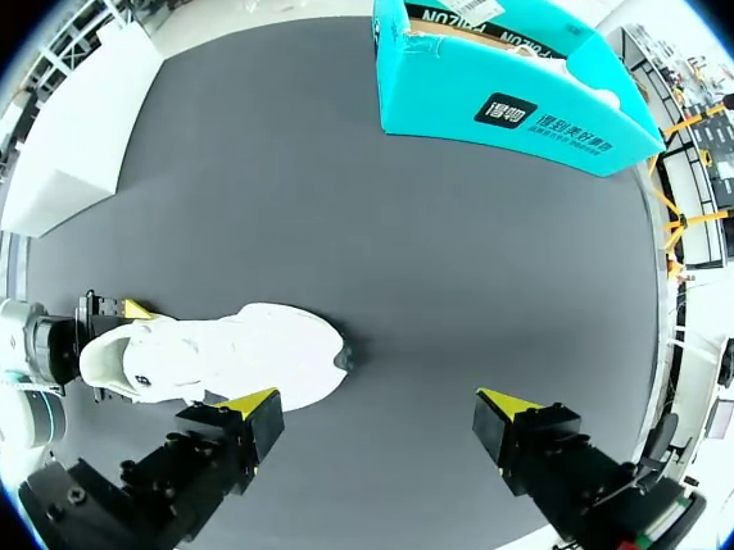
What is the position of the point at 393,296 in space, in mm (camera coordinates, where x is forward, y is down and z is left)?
(277, 22, -27)

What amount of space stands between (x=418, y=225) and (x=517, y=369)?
214 mm

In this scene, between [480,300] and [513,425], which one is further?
[480,300]

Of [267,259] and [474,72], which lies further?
[267,259]

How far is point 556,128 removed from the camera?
0.23 m

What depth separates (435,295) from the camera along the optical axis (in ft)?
0.92

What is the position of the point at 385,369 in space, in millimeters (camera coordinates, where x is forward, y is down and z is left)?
(271, 100, -19)

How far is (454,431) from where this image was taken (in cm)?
27.1

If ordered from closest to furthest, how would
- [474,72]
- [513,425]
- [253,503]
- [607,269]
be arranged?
[513,425], [474,72], [253,503], [607,269]

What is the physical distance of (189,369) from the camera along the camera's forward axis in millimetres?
179

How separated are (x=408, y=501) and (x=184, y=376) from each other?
311 mm

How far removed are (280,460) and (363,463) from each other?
10.1 cm

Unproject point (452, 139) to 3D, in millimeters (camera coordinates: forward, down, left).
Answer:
(293, -171, -103)

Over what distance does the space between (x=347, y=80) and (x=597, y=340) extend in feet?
1.72

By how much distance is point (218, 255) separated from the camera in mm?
268

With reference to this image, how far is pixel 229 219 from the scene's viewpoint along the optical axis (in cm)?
27.1

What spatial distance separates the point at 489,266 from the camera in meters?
0.29

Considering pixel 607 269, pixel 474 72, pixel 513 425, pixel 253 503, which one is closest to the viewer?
pixel 513 425

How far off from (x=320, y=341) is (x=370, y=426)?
128 mm

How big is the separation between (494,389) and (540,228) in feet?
0.70

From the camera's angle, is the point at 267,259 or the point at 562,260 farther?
the point at 562,260

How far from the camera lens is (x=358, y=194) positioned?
0.928 feet

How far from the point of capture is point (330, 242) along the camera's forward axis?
0.908ft
